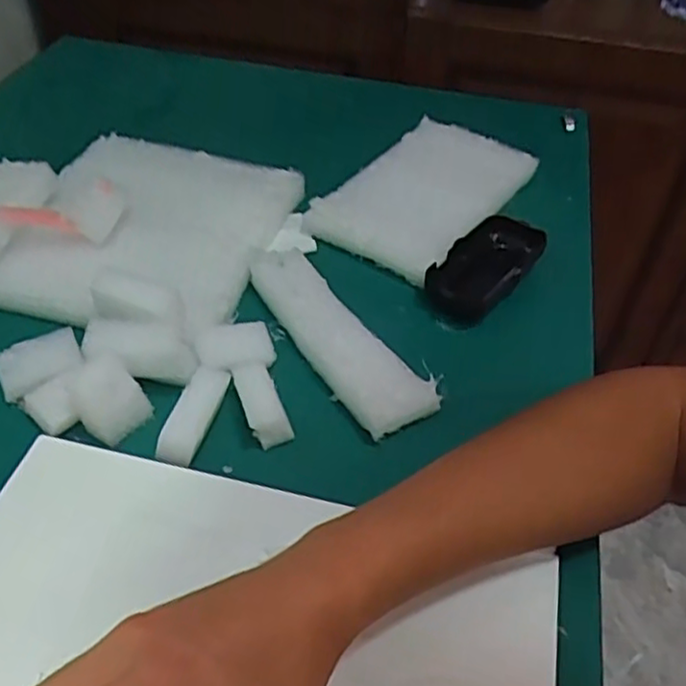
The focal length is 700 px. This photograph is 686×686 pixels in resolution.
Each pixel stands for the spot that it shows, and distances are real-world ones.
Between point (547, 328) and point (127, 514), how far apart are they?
30.0 centimetres

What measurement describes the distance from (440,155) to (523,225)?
0.421 ft

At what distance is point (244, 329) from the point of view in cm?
46.3

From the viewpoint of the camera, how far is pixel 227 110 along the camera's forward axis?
878mm

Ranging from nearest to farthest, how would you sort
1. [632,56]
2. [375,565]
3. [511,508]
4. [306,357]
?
1. [375,565]
2. [511,508]
3. [306,357]
4. [632,56]

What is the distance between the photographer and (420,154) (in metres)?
0.646

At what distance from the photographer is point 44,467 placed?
39.8 centimetres

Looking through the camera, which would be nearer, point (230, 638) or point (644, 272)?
point (230, 638)

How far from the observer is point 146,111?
914 mm

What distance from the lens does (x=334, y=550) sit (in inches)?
11.71

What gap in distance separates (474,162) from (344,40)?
32.6 cm

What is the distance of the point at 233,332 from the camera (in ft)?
1.507

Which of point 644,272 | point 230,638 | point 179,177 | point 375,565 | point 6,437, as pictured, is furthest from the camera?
point 644,272

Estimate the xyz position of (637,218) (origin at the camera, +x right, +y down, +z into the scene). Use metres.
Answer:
(0.338, -0.143, 0.807)

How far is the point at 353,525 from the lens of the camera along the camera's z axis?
0.312 meters

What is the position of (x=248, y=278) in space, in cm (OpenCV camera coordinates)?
(-6.9, -4.7, 51.3)

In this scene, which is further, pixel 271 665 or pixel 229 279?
pixel 229 279

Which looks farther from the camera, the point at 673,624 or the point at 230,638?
the point at 673,624

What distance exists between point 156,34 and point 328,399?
791mm

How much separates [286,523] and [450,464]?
0.099 m

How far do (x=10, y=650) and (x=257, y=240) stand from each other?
32.2 cm

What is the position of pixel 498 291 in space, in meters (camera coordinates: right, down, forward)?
(0.113, -0.037, 0.510)

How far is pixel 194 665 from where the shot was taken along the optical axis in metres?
0.237
